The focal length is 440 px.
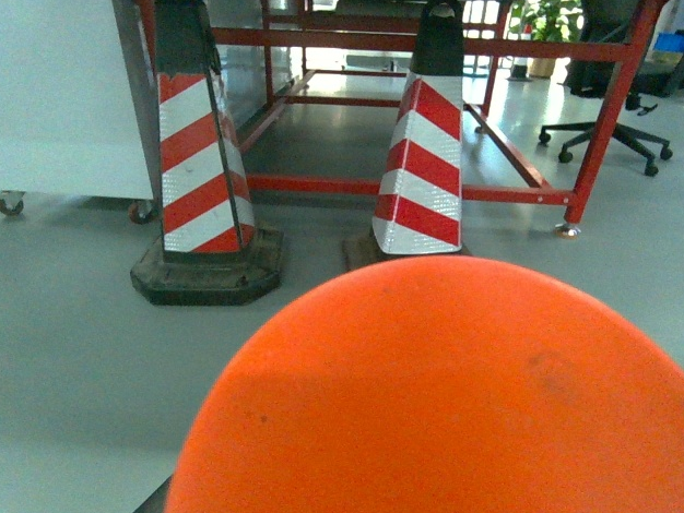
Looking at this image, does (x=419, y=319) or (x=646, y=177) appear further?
(x=646, y=177)

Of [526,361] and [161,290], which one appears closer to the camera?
[526,361]

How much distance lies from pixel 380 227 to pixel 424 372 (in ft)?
3.539

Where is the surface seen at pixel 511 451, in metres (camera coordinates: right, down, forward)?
(0.026, 0.030, 0.066)

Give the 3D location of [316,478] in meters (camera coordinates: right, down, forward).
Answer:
(-0.004, 0.035, 0.068)

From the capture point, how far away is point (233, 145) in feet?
3.493

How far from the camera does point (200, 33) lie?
90.1 cm

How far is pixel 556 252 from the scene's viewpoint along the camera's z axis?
134.2cm

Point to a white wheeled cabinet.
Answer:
(57,104)

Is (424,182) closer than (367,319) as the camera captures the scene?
No

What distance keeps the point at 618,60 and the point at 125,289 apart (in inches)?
56.07

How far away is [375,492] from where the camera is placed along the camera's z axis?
64 millimetres

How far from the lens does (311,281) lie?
117.9 centimetres

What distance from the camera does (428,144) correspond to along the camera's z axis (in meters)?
1.013

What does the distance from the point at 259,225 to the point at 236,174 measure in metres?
0.265

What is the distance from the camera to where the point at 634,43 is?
1.135 meters

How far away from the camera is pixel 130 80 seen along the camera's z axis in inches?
47.31

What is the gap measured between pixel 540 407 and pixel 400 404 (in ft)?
0.074
